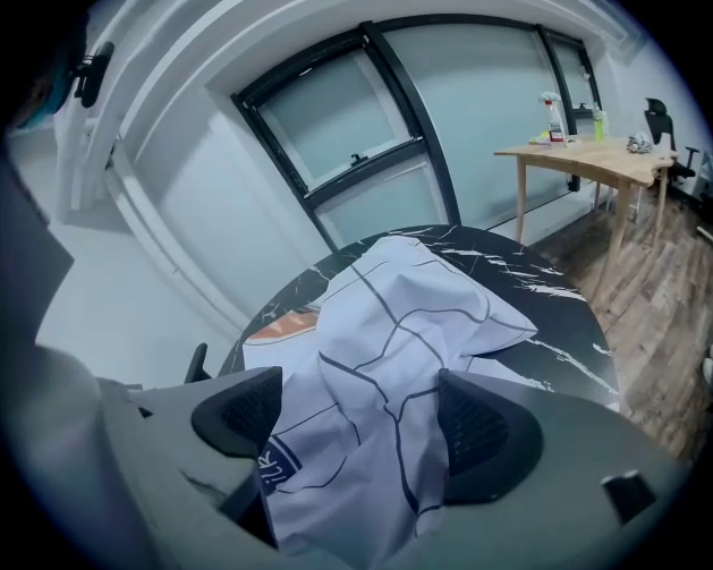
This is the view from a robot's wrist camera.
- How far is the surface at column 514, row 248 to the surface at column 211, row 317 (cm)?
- 145.5 cm.
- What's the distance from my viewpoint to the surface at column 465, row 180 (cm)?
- 97.4 cm.
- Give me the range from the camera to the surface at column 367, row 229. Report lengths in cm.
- 120.6 cm.
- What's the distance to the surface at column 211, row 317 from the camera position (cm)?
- 93.3 cm.
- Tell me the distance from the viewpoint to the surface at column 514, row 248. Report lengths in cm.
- 22.8 cm.
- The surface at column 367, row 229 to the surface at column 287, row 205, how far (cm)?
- 58.9 cm.
